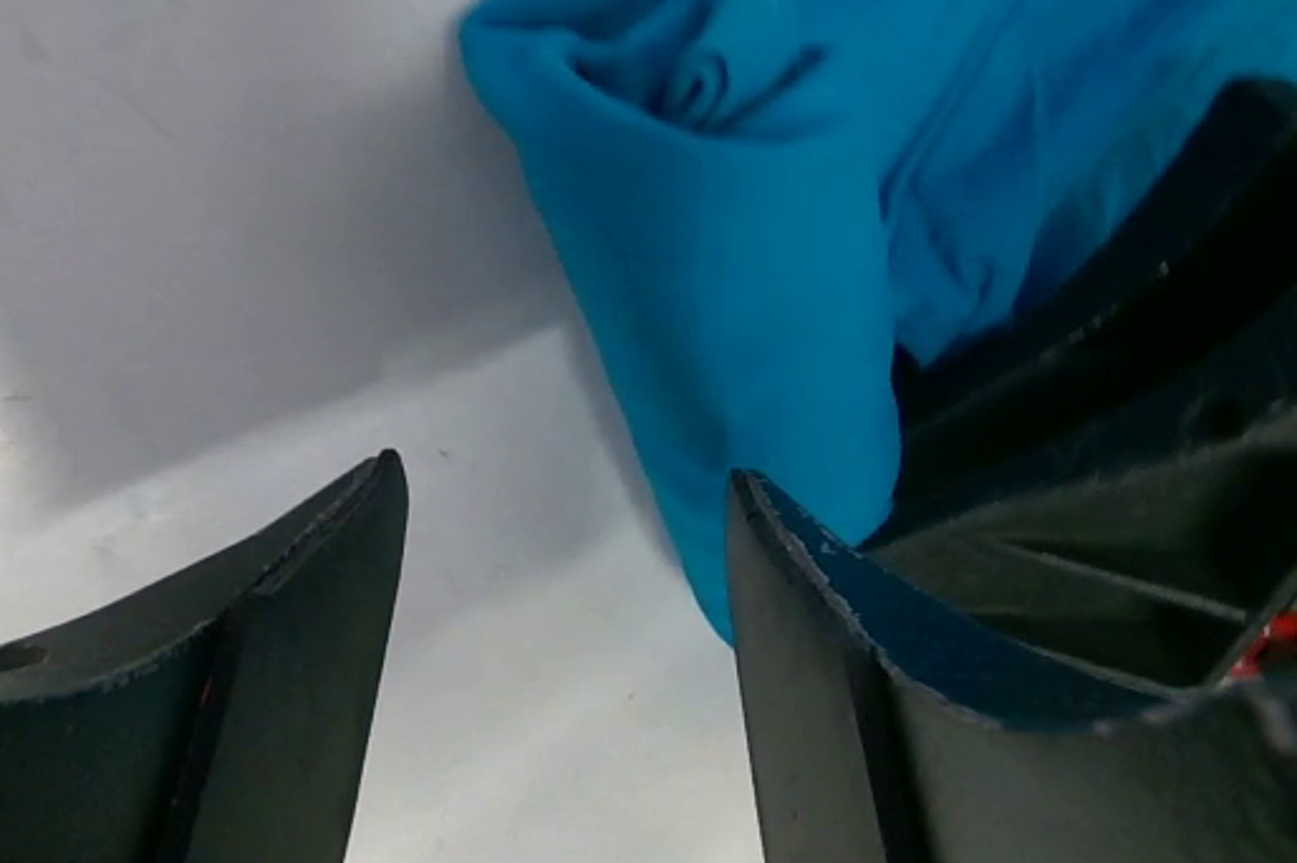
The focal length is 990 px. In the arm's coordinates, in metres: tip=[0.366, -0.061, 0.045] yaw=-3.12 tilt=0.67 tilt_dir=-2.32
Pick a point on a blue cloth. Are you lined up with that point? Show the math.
Blue cloth: at (871, 29)
Spot straight below the gripper: (473, 395)
Offset right in the picture ≈ 0.079 m
Offset up in the picture ≈ 0.060 m
Picture right, in the arm's axes = (cos(yaw), sin(yaw)) = (cos(-3.12), sin(-3.12)) = (-1.000, -0.022)
Picture up, in the arm's axes = (-sin(yaw), cos(yaw)) = (0.022, -1.000)
Move = offset right * picture right + offset up * picture up = 0.079 * (-1.000, -0.022) + 0.060 * (0.022, -1.000) = (-0.078, -0.062) m
Target = tip + move = (0.366, -0.061) + (-0.078, -0.062) = (0.288, -0.123) m
Length of the move = sqrt((-0.078)^2 + (-0.062)^2) = 0.100 m
Lined up (within 0.02 m)? 0.100 >= 0.02, so no
